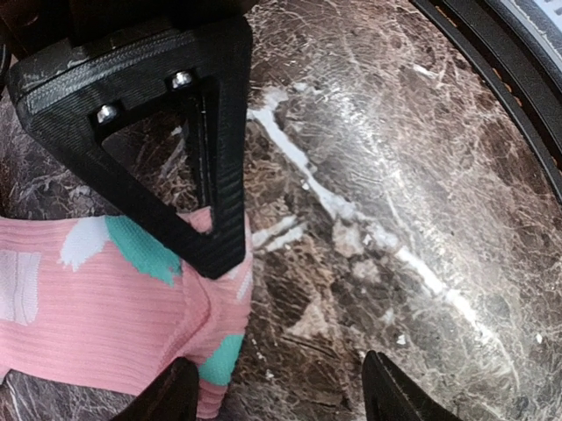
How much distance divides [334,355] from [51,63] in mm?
127

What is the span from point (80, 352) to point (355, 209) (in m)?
0.14

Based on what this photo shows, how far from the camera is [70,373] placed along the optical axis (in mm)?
109

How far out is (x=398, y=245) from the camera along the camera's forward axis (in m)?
0.11

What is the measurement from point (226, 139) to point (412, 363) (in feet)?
0.35

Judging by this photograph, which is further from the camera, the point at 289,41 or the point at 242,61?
the point at 289,41

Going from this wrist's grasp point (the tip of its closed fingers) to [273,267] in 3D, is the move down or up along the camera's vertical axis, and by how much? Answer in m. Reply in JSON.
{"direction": "up", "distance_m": 0.033}

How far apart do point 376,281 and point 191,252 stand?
0.07 m

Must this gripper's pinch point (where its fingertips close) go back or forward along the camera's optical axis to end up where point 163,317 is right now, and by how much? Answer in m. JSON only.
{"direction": "forward", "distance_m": 0.018}

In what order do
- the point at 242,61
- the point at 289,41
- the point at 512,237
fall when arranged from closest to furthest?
1. the point at 242,61
2. the point at 512,237
3. the point at 289,41

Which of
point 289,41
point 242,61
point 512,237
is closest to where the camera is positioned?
point 242,61

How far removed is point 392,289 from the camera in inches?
4.13

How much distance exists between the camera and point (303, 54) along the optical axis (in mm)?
123

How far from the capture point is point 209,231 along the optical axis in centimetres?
9.5

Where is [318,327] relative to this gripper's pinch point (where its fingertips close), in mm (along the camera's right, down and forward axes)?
(14, -10, 15)

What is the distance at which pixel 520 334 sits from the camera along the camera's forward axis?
0.301 feet

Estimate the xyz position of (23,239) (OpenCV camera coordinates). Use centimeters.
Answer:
(-13.9, 1.5, 12.7)

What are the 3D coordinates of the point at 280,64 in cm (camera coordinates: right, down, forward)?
(0.3, -6.6, 12.4)

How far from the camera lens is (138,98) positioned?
64 mm

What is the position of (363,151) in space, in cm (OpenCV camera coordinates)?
(3.5, -2.4, 11.3)

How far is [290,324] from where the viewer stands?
109mm

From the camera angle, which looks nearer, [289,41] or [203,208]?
[203,208]

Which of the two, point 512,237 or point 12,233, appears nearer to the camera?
point 512,237

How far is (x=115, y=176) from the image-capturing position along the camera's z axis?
2.71 inches

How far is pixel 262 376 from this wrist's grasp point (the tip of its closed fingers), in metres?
0.02

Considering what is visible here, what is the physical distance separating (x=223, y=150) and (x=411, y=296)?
0.280 ft

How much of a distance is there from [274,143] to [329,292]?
0.204 ft
